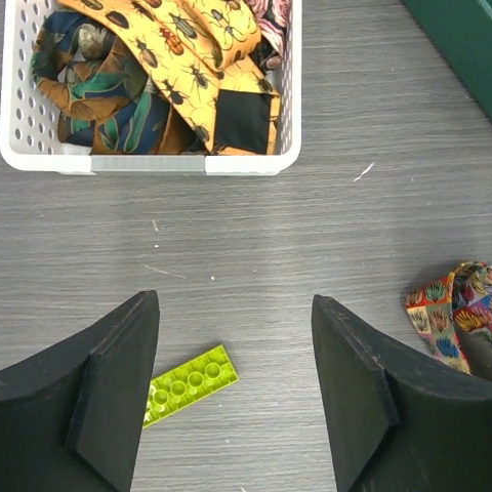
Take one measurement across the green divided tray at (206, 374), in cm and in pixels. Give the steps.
Physical span ~ 3.1 cm
Opposite edges: (174, 369), (192, 403)
Span in the image = sqrt((192 - 174)**2 + (403 - 369)**2) = 38 px
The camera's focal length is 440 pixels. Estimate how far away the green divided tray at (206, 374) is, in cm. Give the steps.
Distance from the camera = focal length * physical span / span in the image = 440 * 3.1 / 38 = 35.9 cm
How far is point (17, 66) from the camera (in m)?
0.318
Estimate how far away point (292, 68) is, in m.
0.307
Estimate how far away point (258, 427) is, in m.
0.373
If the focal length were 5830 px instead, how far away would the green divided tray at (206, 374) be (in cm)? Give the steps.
Distance from the camera = focal length * physical span / span in the image = 5830 * 3.1 / 38 = 475.6 cm
